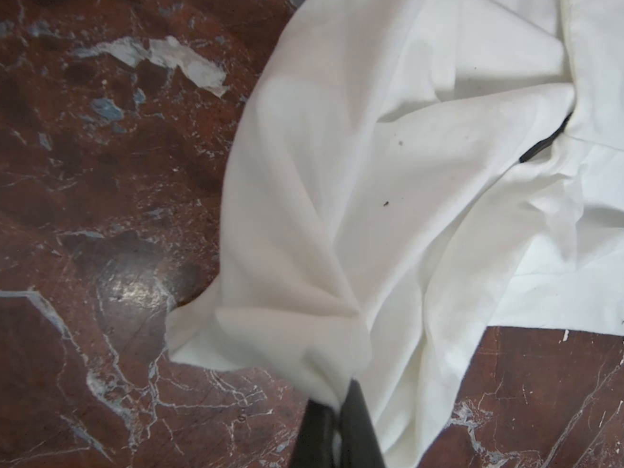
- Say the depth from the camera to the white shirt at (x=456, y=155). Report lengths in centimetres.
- about 15.1 cm
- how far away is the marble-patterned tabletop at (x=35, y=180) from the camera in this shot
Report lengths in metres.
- about 0.139 m
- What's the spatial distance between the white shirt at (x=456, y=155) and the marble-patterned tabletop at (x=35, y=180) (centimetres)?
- about 18.3 cm
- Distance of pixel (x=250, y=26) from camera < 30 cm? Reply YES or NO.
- YES
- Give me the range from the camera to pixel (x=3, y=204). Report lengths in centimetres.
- about 13.9 cm
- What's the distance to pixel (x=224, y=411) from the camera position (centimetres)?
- about 18.2 cm
